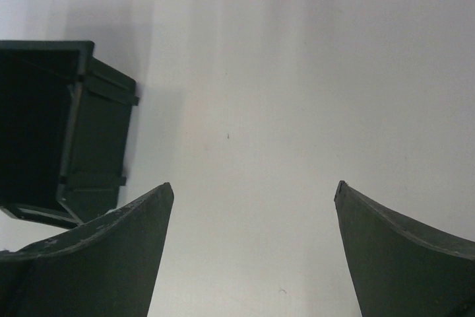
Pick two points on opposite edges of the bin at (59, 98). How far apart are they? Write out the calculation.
Physical size ~ 18.0 cm
Edge pixels: (39, 222), (69, 40)
Size in the image = sqrt((69 - 39)**2 + (222 - 40)**2) = 184 px
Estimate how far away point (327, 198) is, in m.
0.255
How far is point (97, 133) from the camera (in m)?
0.269
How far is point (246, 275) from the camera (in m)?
0.266
